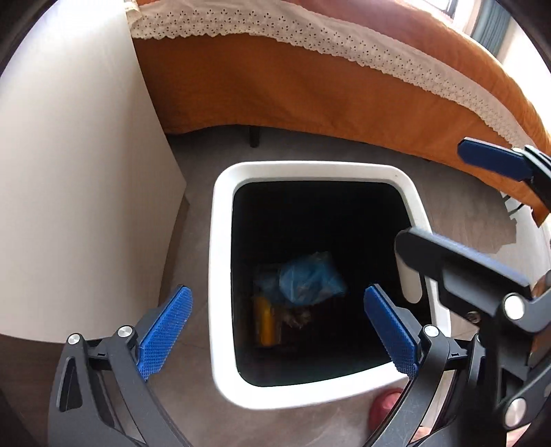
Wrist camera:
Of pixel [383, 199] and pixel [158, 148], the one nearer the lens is pixel [383, 199].
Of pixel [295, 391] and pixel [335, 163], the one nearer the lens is pixel [295, 391].
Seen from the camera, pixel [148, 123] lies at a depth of 23.7 cm.
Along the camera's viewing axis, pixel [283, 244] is 32.4 cm out.
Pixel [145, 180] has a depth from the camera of 26.4 cm.
